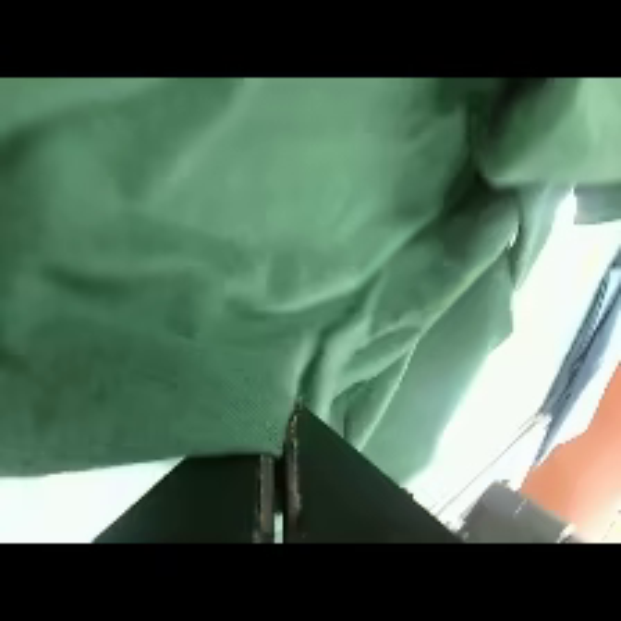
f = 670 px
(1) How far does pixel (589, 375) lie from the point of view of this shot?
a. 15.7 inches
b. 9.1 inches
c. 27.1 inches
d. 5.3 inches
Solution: c. 27.1 inches
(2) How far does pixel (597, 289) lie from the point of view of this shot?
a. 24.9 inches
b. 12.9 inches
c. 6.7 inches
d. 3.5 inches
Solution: a. 24.9 inches
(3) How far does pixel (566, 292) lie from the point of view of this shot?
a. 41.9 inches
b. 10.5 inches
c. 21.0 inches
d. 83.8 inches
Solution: c. 21.0 inches
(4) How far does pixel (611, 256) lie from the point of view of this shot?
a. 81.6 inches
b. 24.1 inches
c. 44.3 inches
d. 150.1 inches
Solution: b. 24.1 inches
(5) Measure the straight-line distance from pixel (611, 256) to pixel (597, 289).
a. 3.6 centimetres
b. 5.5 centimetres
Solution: a. 3.6 centimetres
